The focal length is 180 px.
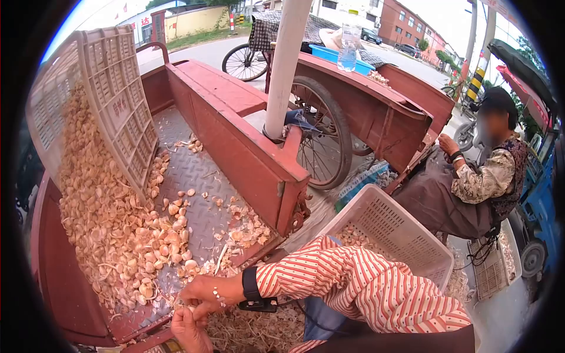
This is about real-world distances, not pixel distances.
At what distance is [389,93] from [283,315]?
34.31 inches

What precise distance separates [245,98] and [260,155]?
167 millimetres

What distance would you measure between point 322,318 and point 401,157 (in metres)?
0.57

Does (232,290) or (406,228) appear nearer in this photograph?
(232,290)

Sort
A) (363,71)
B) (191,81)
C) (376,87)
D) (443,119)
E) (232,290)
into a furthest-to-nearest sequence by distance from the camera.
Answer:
(443,119) > (363,71) > (376,87) > (191,81) > (232,290)

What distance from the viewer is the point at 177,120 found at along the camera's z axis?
70.8 centimetres

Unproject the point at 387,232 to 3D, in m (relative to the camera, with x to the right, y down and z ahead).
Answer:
(0.449, 0.245, 0.761)

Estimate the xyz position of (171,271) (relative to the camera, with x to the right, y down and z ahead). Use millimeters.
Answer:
(-314, 232, 343)

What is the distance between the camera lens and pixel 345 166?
723mm

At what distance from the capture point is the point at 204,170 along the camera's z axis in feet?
1.77

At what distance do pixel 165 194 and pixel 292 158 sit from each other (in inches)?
18.60

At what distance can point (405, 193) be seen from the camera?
658 millimetres

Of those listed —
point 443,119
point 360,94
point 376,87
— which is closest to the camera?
point 376,87

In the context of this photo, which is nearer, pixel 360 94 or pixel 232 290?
pixel 232 290

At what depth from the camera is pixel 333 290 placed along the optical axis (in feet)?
0.88

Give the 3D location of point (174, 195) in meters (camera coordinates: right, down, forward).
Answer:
(-0.377, 0.045, 0.478)

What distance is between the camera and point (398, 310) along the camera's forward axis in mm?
143

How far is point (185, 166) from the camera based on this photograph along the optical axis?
54.4cm

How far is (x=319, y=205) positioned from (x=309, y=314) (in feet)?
2.33

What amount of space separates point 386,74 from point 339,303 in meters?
1.40

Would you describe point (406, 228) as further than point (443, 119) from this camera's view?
No

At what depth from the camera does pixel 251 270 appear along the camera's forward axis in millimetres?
283

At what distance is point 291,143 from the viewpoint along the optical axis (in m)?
0.28
